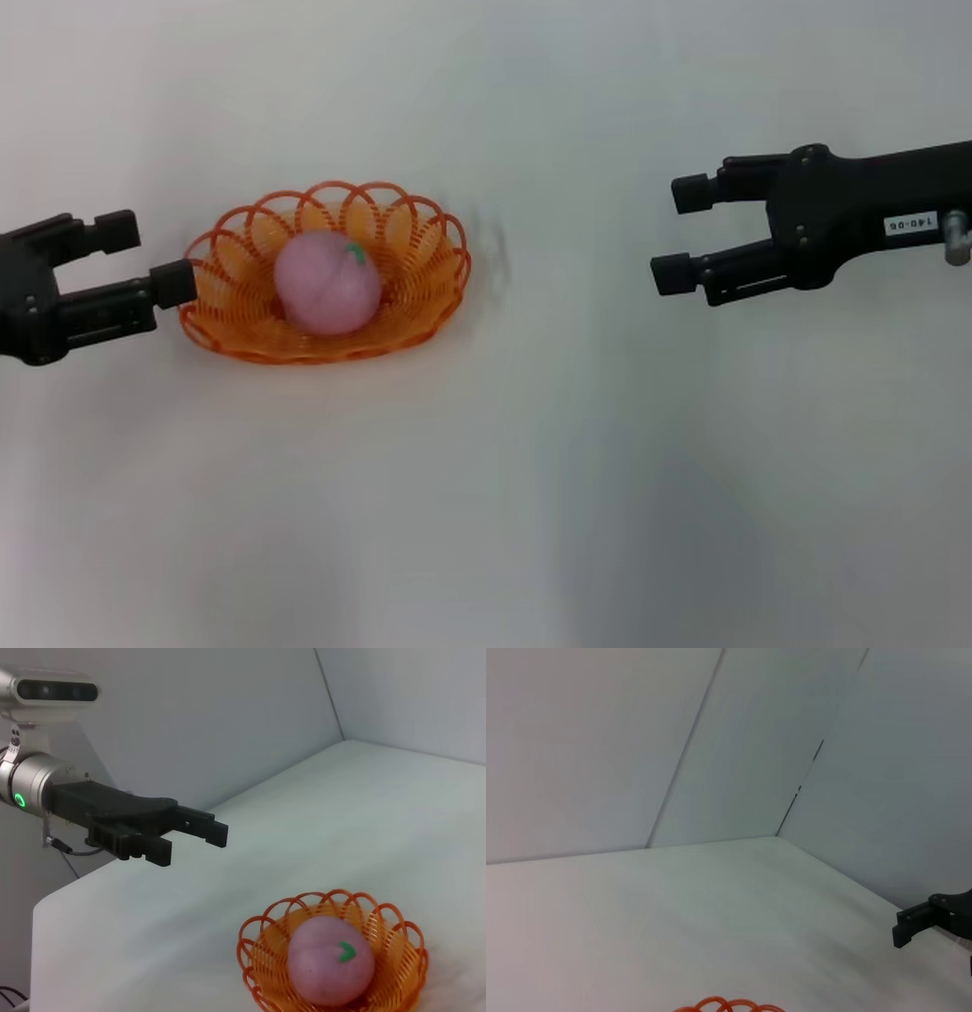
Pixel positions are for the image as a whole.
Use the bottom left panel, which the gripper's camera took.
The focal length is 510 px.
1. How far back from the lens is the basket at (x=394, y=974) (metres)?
about 0.386 metres
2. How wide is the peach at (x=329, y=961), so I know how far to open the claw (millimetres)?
about 66 millimetres
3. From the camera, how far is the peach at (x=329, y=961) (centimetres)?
about 37.4 centimetres
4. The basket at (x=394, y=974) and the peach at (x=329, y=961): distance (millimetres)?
about 52 millimetres
